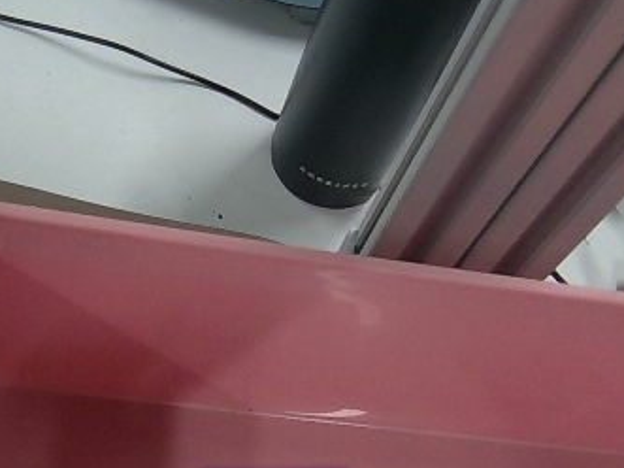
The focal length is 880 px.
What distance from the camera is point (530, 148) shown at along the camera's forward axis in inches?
10.17

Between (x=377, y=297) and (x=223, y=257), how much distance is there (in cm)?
4.9

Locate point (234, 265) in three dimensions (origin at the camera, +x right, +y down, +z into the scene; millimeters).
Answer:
(-22, 9, 247)

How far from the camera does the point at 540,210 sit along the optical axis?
11.11 inches

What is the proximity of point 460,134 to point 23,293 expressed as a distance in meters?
0.137

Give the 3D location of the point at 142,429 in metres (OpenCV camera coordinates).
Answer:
(-0.061, 0.070, 0.307)

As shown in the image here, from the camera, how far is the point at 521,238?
297mm

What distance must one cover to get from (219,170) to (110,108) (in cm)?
7.6

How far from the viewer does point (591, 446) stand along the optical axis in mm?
346

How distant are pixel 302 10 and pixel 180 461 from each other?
37.1 cm

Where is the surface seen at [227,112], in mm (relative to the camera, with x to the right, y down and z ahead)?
(-52, -74, 542)

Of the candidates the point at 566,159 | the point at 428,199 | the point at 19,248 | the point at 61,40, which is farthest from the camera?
the point at 61,40

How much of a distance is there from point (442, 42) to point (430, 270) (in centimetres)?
18.2

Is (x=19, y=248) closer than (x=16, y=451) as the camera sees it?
Yes

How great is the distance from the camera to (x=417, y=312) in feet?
0.877

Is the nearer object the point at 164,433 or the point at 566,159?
the point at 566,159

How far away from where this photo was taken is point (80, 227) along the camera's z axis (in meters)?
0.234

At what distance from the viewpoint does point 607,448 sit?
1.138 ft

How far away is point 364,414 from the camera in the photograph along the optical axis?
0.323 m

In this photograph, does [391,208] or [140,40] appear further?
[140,40]

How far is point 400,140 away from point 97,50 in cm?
20.1

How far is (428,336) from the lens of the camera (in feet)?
0.914

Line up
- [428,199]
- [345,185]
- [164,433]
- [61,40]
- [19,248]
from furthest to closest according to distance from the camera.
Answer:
[61,40], [345,185], [164,433], [428,199], [19,248]
